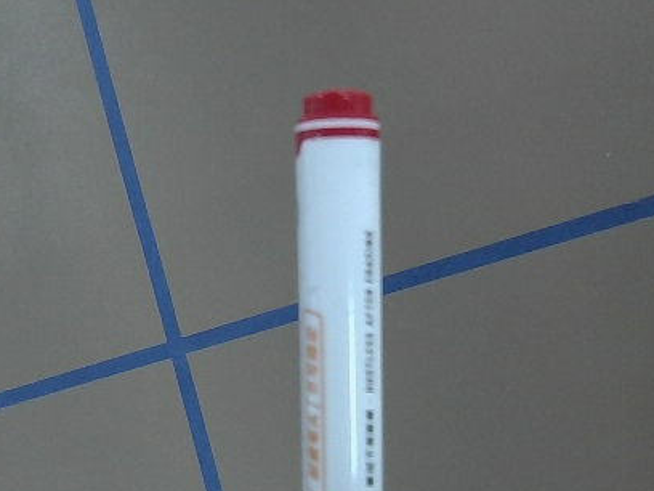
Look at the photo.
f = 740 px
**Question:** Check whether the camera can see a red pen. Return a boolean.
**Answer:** True

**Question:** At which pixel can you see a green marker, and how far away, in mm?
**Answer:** This image doesn't seem to have a green marker in it.

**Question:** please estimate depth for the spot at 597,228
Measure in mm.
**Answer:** ~398 millimeters.

